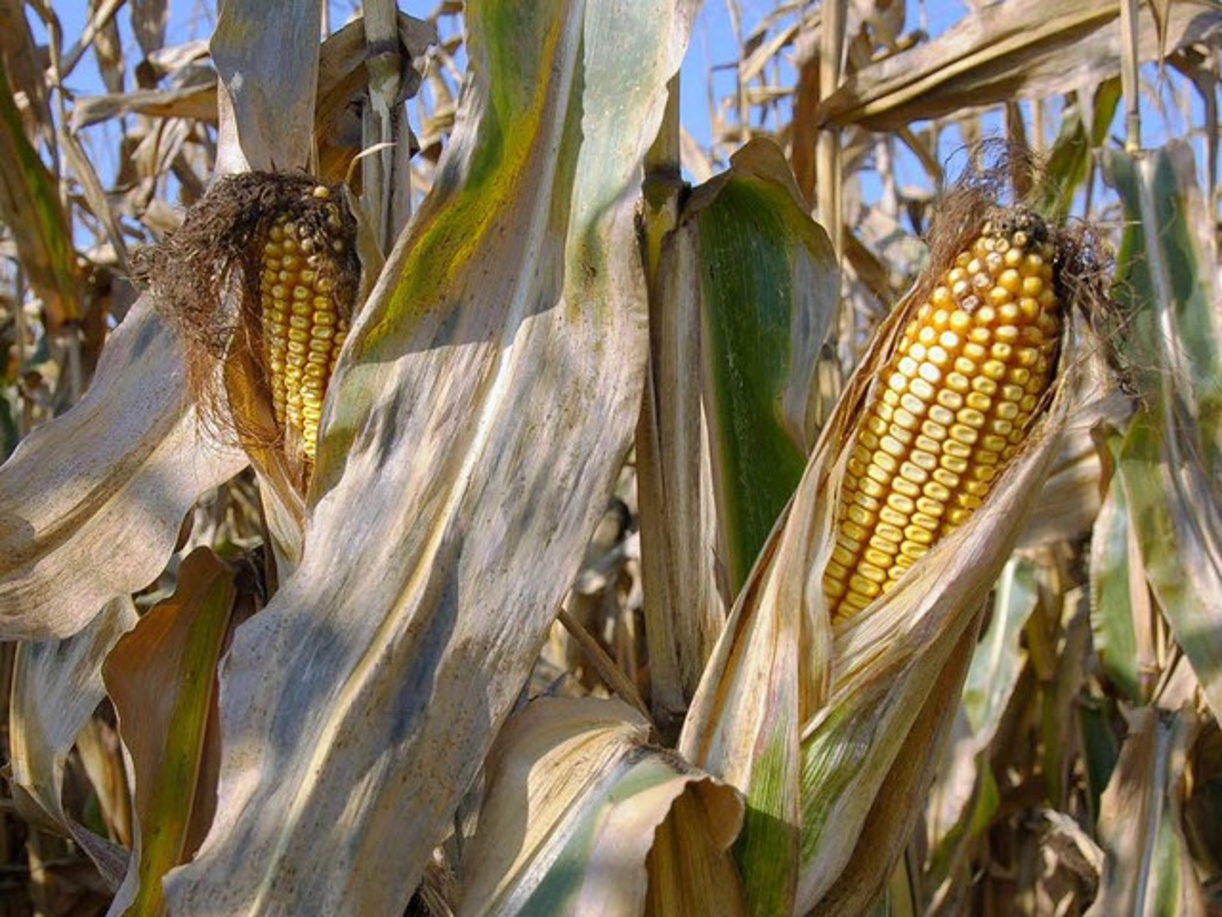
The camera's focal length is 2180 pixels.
- the sunlit corn cob at pixel (946, 407) physical width (m): 0.05
- range the dried leaf at pixel (60, 723) to the green leaf at pixel (760, 341) (m): 0.32
- the sunlit corn cob at pixel (946, 407) camera distance (m): 0.67
